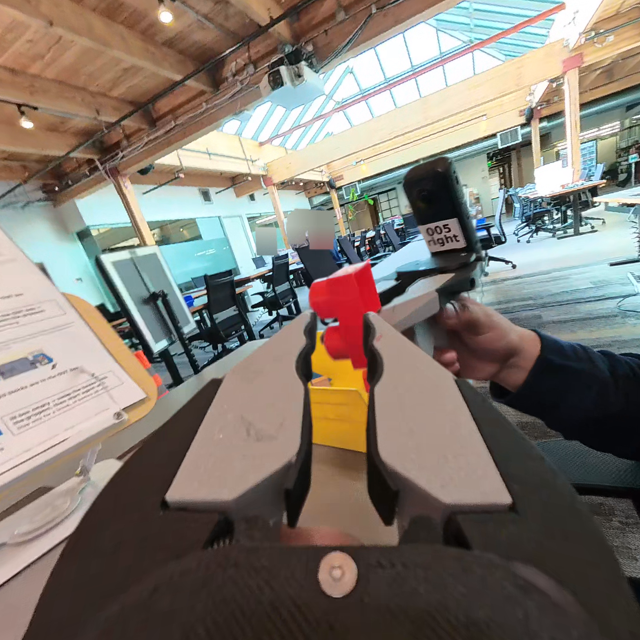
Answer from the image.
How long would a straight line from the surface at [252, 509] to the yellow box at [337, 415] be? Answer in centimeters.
35 cm
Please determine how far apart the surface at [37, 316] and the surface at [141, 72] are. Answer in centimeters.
519 cm
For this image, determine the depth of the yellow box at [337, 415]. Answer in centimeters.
40 cm
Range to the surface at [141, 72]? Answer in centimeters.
439 cm
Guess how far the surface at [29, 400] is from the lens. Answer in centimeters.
43 cm
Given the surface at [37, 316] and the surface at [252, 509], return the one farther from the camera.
the surface at [37, 316]
